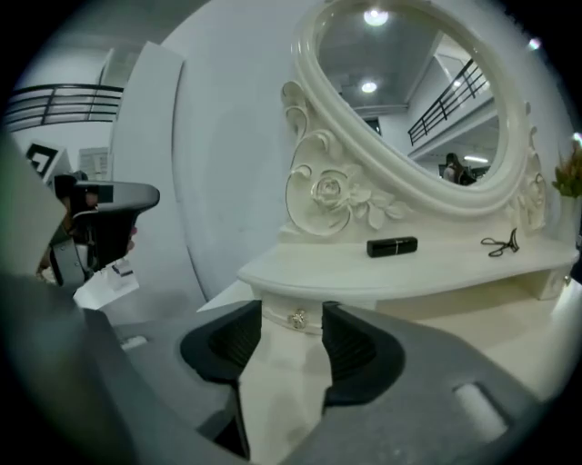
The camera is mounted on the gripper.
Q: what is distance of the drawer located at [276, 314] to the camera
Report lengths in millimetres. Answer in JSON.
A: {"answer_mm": 184}
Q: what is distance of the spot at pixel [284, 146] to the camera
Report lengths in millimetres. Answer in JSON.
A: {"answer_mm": 271}
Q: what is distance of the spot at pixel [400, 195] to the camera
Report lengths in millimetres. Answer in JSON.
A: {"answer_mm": 180}
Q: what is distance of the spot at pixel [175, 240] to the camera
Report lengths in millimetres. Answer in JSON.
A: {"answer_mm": 468}
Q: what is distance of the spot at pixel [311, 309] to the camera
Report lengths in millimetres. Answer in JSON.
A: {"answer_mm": 156}
